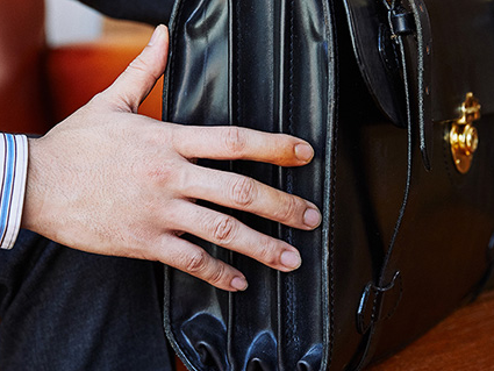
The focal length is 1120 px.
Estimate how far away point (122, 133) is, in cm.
70.5
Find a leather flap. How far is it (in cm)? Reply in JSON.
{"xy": [446, 7], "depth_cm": 82.9}
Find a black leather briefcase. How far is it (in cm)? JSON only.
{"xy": [370, 135], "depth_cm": 73.4}
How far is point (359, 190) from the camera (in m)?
0.731
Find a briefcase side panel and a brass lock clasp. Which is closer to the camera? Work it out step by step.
Briefcase side panel: pixel (259, 97), depth ≈ 72.4 cm
Brass lock clasp: pixel (465, 134), depth ≈ 82.2 cm
Compare the depths: 72.4 < 82.2
Closer: briefcase side panel
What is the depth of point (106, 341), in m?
0.805
